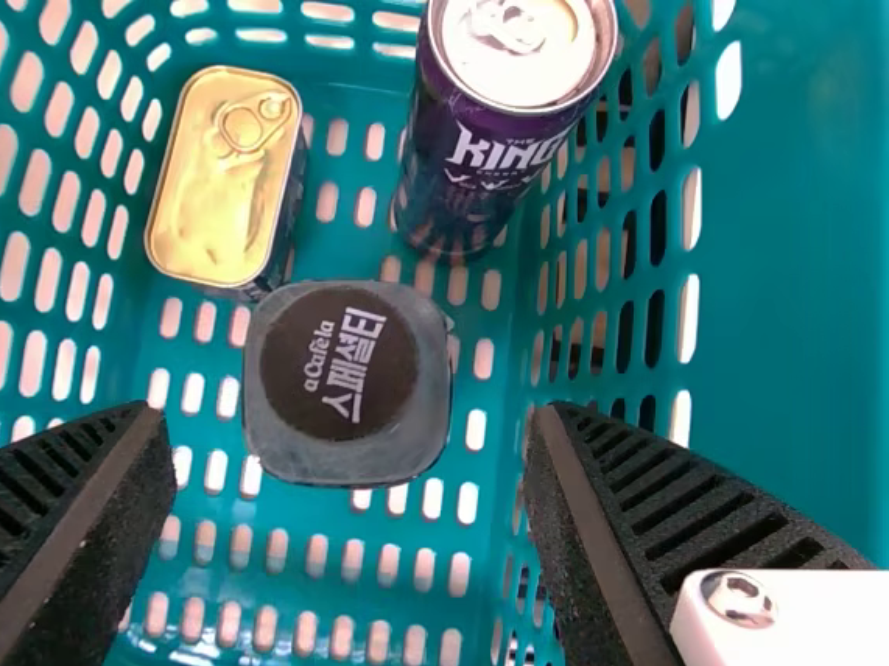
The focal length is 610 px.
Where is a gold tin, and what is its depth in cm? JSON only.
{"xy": [221, 179], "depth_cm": 26.7}
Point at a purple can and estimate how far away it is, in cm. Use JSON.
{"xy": [492, 140], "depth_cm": 18.2}
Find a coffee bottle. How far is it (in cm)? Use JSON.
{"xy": [346, 383], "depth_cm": 15.1}
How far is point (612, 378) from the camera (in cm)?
21.0
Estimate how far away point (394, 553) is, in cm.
30.4
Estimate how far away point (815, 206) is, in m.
0.131
